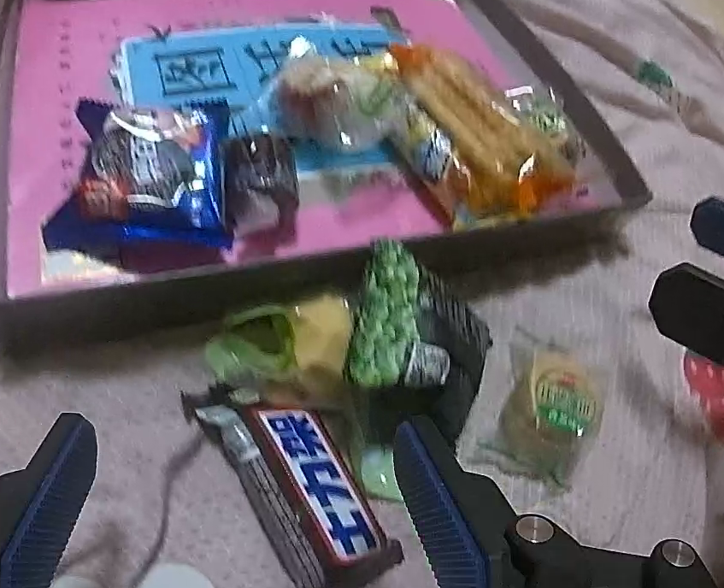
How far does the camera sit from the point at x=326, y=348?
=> 6.4 in
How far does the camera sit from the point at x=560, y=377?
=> 7.4 in
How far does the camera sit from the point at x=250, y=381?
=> 6.5 in
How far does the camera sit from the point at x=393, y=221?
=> 8.8 in
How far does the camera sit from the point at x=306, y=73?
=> 8.1 in
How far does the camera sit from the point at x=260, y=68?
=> 9.9 in
